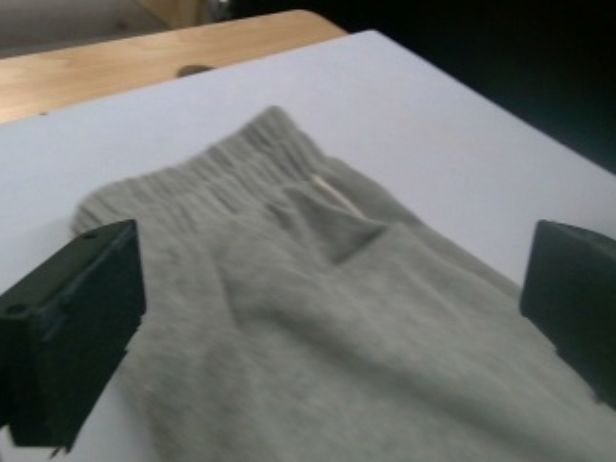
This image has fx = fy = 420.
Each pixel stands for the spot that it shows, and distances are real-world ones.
Between point 31,27 and point 322,251, how far is it? A rough figure will do.

Straight line: 180 cm.

Need the camera-distance difference: point 322,251 minus point 151,353. A rough figure will do.

Around 6 cm deeper.

point 297,228 further from lens than point 31,27
True or false?

False.

Next, the distance between point 507,312 and point 297,228. A rough figure will do.

roughly 13 cm

point 507,312 vs point 322,310, which is further away

Point 507,312 is farther.

Let me know the depth of point 574,436. A rough figure will do.

I'd estimate 21 cm.

